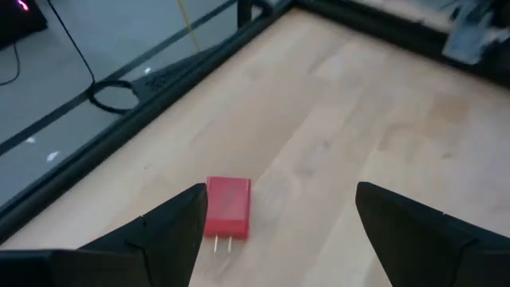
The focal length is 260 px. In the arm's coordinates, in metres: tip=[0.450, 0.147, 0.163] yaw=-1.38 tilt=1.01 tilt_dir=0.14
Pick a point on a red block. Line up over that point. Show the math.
Red block: pixel (229, 206)
Where the gripper would land: (254, 274)
Error right in the image ≈ -0.026 m
Error up in the image ≈ 0.053 m
Image right, in the arm's axes = (cos(yaw), sin(yaw)) = (cos(-1.38), sin(-1.38)) = (0.190, -0.982)
Image up, in the arm's axes = (-sin(yaw), cos(yaw)) = (0.982, 0.190)
Move = error right × image right + error up × image up = -0.026 × (0.190, -0.982) + 0.053 × (0.982, 0.190) = (0.047, 0.036) m
Target = tip + move = (0.450, 0.147) + (0.047, 0.036) = (0.497, 0.183) m
Distance to move = √(0.047² + 0.036²) = 0.059 m
Lined up already (within 0.02 m)? 0.059 ≥ 0.02, so no
